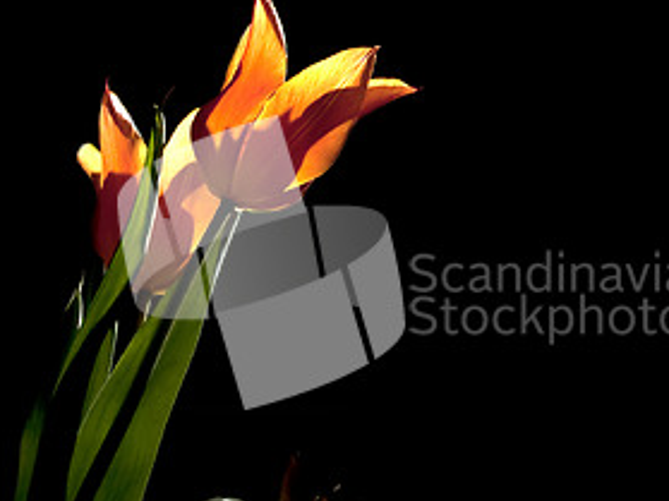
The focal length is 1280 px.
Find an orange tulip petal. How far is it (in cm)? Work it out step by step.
Pixel: (178, 212)
Edges: (161, 291), (195, 111)
Apparent size = √((195 - 161)² + (291 - 111)²) = 183 px
True size ≈ 6.8 cm
Distance = focal length · true size / apparent size = 1280 · 6.8 / 183 = 47.6 cm
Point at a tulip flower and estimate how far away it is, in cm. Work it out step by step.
Pixel: (281, 116)
Edges: (212, 190), (365, 46)
Apparent size = √((365 - 212)² + (190 - 46)²) = 210 px
True size ≈ 7.5 cm
Distance = focal length · true size / apparent size = 1280 · 7.5 / 210 = 45.7 cm
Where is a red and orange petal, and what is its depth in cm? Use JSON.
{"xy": [248, 70], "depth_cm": 45.4}
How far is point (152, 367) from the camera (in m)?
0.489
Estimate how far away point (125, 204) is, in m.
0.478
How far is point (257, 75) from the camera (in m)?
0.456
